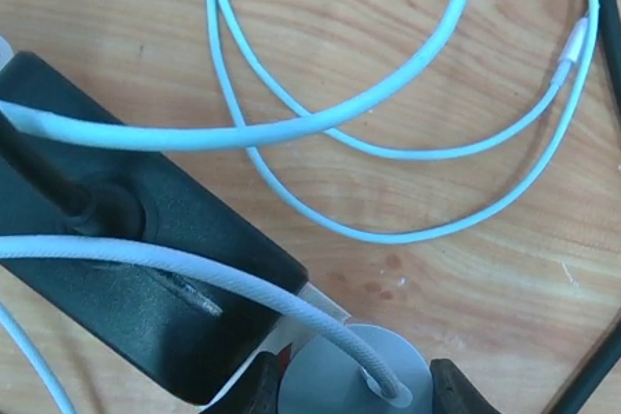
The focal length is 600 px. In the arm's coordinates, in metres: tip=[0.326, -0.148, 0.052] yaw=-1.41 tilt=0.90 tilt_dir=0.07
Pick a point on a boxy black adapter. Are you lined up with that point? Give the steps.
Boxy black adapter: at (178, 326)
Spot straight below the gripper: (363, 368)
Gap right in the image ≈ -0.038 m
Gap up in the image ≈ 0.011 m
Image right, in the arm's axes = (cos(yaw), sin(yaw)) = (cos(-1.41), sin(-1.41)) = (0.160, -0.987)
Image up, in the arm's axes = (-sin(yaw), cos(yaw)) = (0.987, 0.160)
Move = gap right × image right + gap up × image up = -0.038 × (0.160, -0.987) + 0.011 × (0.987, 0.160) = (0.005, 0.039) m
New position = tip + move = (0.326, -0.148) + (0.005, 0.039) = (0.331, -0.109) m
Length of the move = √(0.005² + 0.039²) = 0.039 m
Lined up (within 0.02 m)? 0.039 ≥ 0.02, so no
